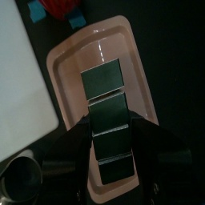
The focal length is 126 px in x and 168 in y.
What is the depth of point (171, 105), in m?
0.23
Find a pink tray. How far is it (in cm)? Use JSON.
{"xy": [80, 48], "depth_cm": 21.1}
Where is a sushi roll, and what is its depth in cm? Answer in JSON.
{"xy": [106, 84], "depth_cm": 11.0}
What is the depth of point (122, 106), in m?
0.11
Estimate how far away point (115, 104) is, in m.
0.11
